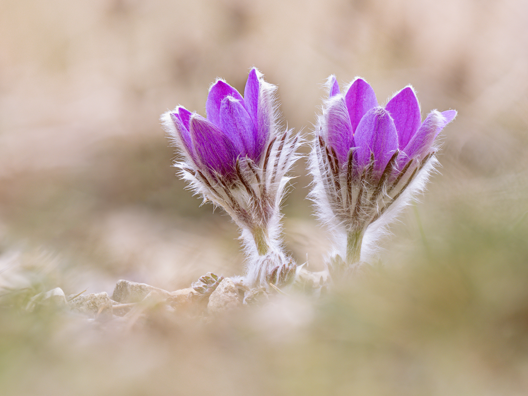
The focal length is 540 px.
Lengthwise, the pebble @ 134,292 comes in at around 0.021m.
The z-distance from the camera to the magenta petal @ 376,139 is 0.170m.
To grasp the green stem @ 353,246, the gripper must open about 0.005m.
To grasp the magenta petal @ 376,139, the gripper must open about 0.014m.
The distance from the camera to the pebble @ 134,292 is 0.205m.
